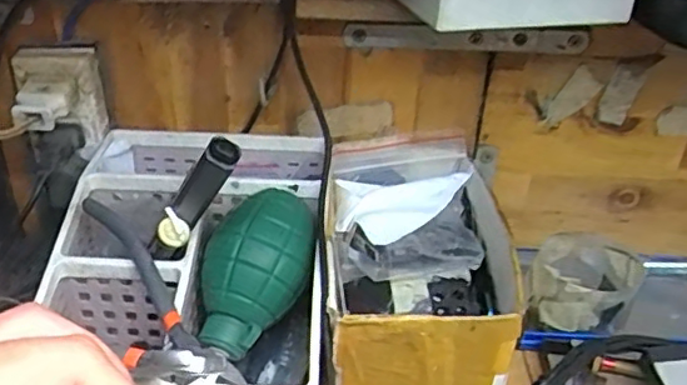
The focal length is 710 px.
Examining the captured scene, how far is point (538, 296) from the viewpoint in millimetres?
454

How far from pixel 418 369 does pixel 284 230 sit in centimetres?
10.2

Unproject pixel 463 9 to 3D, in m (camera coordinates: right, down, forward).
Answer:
(0.057, -0.087, 0.341)

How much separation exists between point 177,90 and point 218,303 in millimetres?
171

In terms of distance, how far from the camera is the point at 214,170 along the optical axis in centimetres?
33.0

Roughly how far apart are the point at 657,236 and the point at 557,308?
12.4cm

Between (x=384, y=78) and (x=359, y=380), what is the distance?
198mm

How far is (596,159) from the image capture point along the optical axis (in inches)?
19.26

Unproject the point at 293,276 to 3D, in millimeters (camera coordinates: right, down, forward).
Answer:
(-27, 46, 380)

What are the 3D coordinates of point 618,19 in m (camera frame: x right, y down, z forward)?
(0.134, -0.085, 0.356)

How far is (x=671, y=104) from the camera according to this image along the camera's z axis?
0.460 m

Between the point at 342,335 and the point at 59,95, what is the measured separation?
0.221 meters

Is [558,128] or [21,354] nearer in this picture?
[21,354]

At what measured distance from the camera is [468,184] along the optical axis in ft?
1.529

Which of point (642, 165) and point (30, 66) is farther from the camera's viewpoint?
point (642, 165)

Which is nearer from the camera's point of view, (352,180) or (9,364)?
(9,364)

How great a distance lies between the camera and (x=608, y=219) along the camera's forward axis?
516mm

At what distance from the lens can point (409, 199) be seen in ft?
1.526

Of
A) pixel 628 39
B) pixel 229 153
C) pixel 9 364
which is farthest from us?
pixel 628 39

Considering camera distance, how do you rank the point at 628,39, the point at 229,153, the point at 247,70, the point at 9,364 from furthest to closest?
the point at 247,70 → the point at 628,39 → the point at 229,153 → the point at 9,364

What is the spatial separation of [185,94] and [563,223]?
0.941 feet

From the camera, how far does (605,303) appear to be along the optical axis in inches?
17.14

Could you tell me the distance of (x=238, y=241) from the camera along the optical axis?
1.241ft
